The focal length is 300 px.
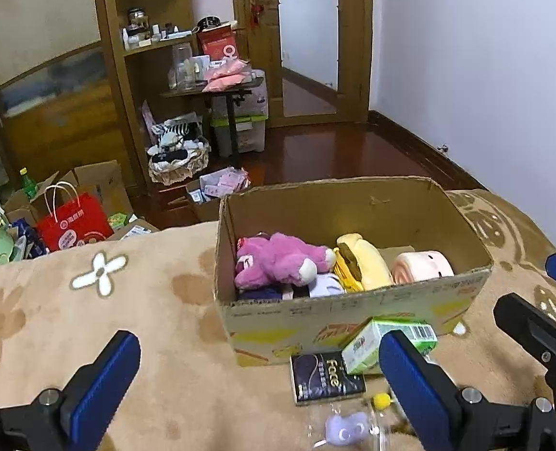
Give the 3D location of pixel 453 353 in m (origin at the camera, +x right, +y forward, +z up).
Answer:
(0.195, 0.260, -0.134)

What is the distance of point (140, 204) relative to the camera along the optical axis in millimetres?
1280

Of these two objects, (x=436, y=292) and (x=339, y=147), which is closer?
(x=436, y=292)

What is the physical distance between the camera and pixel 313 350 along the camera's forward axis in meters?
0.259

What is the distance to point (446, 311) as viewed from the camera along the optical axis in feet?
0.803

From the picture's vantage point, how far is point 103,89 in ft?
3.426

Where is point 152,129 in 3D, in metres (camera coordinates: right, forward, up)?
(-0.582, 1.258, 0.463)

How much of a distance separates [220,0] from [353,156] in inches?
48.72

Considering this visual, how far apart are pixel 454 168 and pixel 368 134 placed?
0.732 m

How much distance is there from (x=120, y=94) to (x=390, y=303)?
1.260 metres

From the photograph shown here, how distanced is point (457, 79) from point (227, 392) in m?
1.665

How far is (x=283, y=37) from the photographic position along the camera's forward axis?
167.4 cm

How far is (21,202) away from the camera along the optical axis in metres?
0.843

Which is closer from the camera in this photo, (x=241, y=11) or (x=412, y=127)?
(x=241, y=11)

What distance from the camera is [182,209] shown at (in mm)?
1218

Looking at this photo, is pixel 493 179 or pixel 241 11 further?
pixel 241 11

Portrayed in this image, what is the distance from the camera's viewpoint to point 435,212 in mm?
318

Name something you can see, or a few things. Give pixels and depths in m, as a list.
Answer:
- pale pink plush (423, 265): 0.286 m
- red bag (74, 222): 0.797 m
- black packet (327, 378): 0.237 m
- yellow plush (363, 263): 0.292 m
- green carton (365, 346): 0.223 m
- small purple toy (344, 429): 0.205 m
